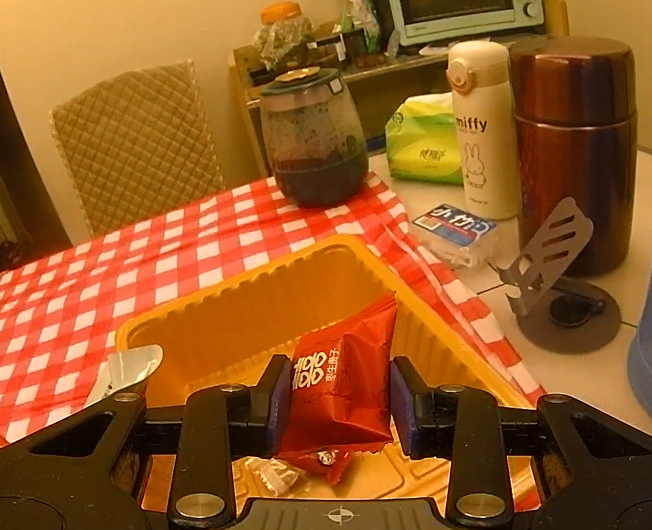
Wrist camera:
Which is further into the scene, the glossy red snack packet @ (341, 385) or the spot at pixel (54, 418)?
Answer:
The spot at pixel (54, 418) is the farther one.
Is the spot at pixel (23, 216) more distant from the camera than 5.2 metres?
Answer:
No
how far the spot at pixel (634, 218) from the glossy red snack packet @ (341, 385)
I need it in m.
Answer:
Around 0.451 metres.
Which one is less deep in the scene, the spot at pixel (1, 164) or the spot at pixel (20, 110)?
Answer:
The nearer one is the spot at pixel (20, 110).
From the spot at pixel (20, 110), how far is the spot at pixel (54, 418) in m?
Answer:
approx 1.316 metres
